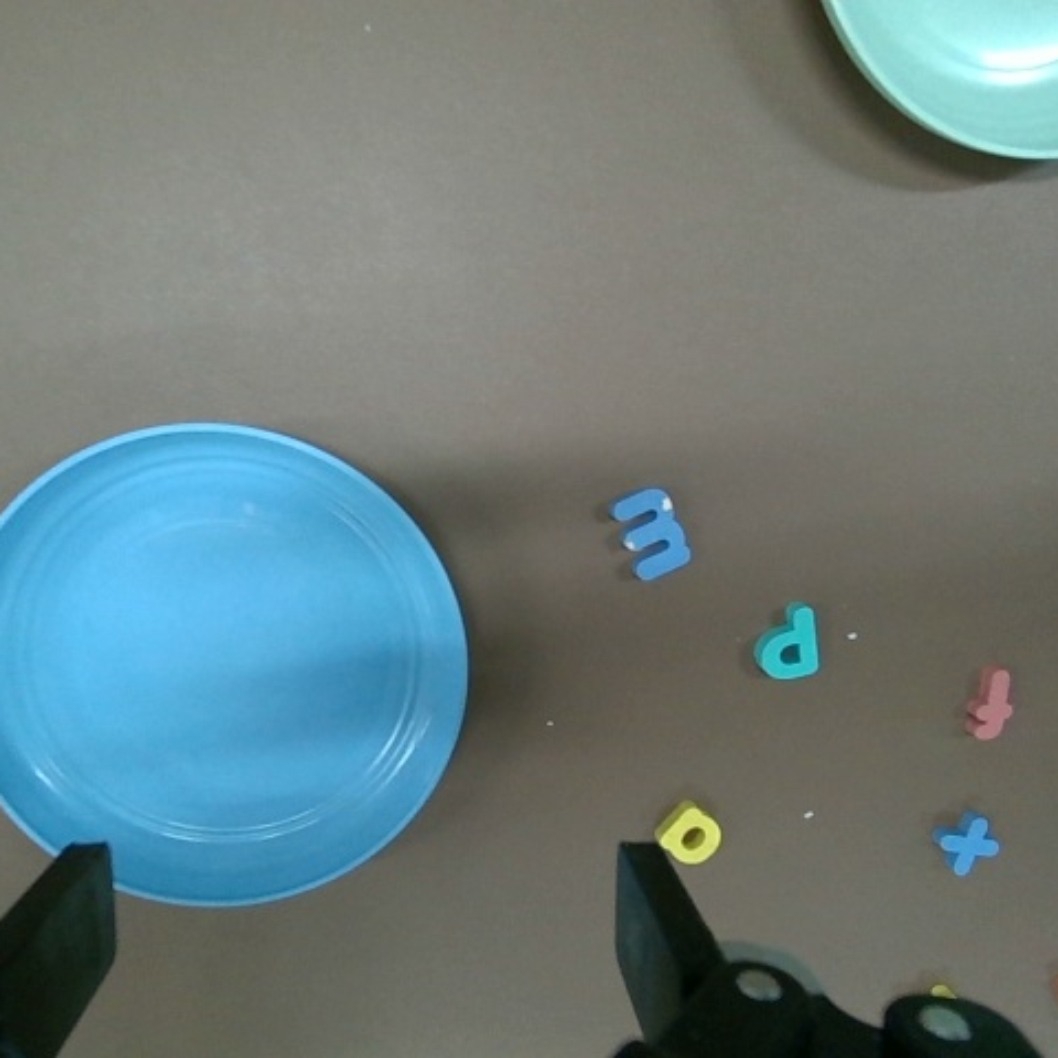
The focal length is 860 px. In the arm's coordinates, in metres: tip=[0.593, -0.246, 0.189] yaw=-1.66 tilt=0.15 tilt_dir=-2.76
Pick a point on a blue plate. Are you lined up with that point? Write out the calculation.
Blue plate: at (210, 649)
Where the gripper would land: (363, 590)
Gap right in the image: about -0.062 m
Gap up in the image: about -0.022 m
Image right, in the arm's axes = (cos(yaw), sin(yaw)) = (cos(-1.66), sin(-1.66)) = (-0.089, -0.996)
Image up, in the arm's axes = (-sin(yaw), cos(yaw)) = (0.996, -0.089)
Move = gap right * image right + gap up * image up = -0.062 * (-0.089, -0.996) + (-0.022) * (0.996, -0.089) = (-0.016, 0.064) m
New position = tip + move = (0.593, -0.246) + (-0.016, 0.064) = (0.577, -0.182) m
Length of the move = sqrt((-0.016)^2 + 0.064^2) = 0.066 m
Lined up (within 0.02 m)? 0.066 >= 0.02, so no
